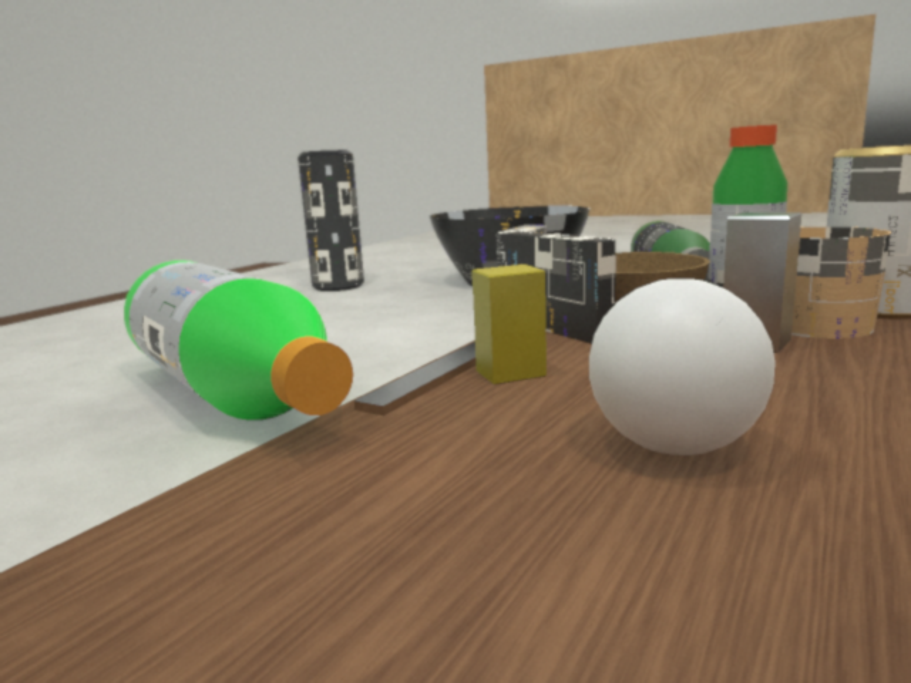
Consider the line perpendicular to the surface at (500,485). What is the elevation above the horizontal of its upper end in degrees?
90
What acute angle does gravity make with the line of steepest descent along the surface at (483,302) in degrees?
0
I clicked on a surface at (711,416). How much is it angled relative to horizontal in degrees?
76
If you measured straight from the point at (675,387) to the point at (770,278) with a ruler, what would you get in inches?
7
